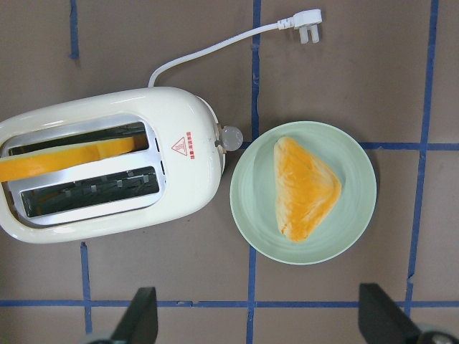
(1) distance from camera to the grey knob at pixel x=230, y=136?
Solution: 12.8 in
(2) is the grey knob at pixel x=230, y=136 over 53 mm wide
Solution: no
